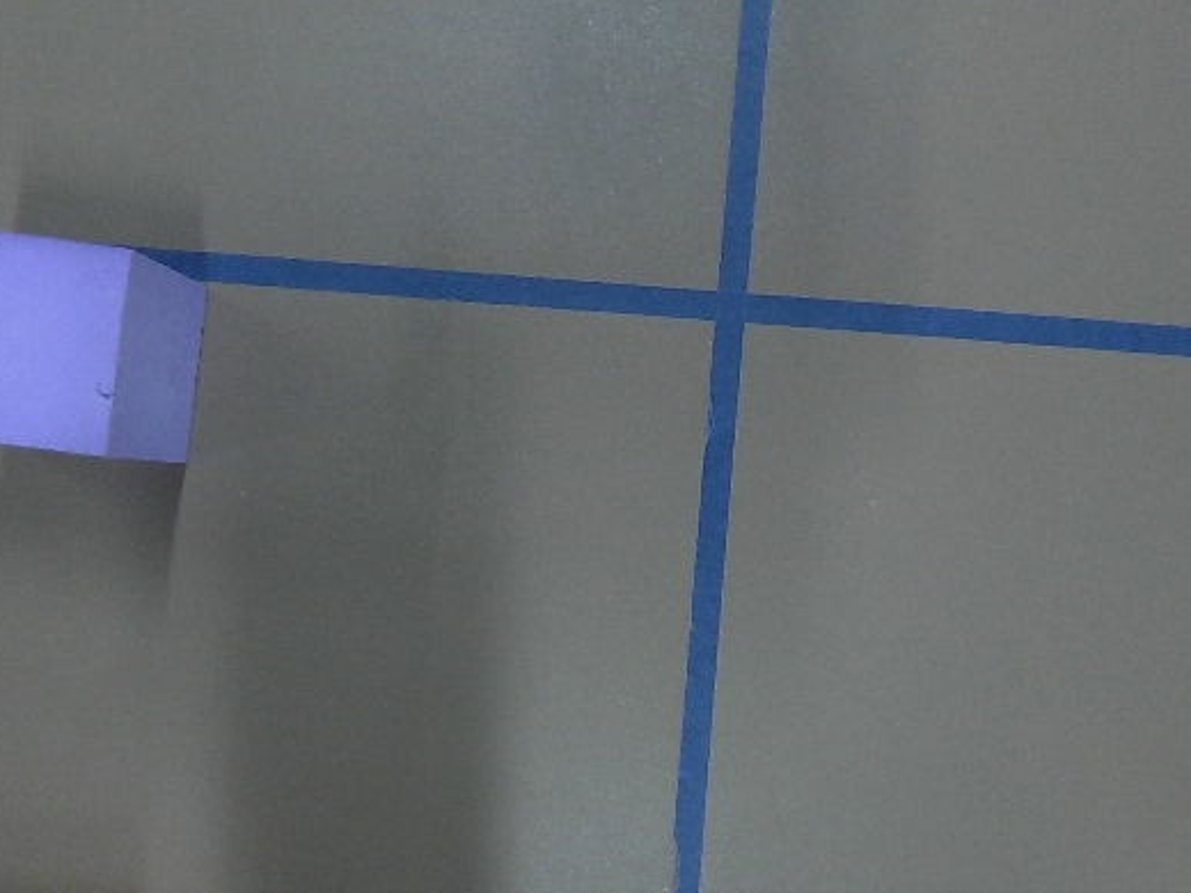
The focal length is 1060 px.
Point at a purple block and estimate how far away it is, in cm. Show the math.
Location: (46, 344)
Opposite edges: (41, 448), (68, 242)
Span in pixels = √((68 − 41)² + (448 − 242)²) = 208 px
Physical span ≈ 6.0 cm
Depth = focal length × physical span ÷ span in pixels = 1060 × 6.0 ÷ 208 = 30.6 cm
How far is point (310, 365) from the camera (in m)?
0.36
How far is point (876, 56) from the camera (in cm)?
36.5
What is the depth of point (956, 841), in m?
0.36
